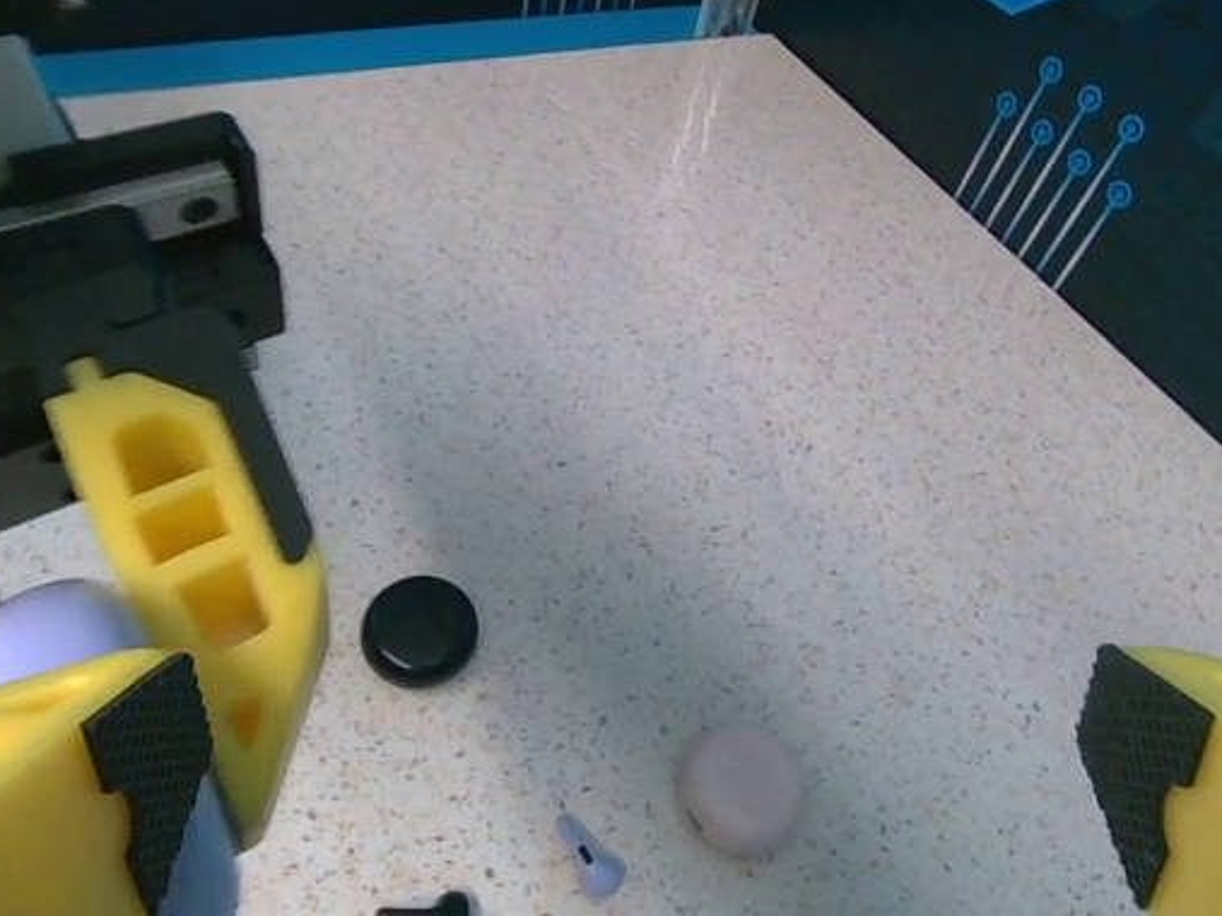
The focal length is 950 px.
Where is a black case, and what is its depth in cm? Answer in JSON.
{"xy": [420, 630], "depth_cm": 39.3}
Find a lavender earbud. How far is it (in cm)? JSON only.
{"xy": [591, 861], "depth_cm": 34.9}
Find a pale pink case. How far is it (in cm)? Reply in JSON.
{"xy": [738, 789], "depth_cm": 37.0}
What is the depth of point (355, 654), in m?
0.400
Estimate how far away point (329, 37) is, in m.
0.767
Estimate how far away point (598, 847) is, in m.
0.360
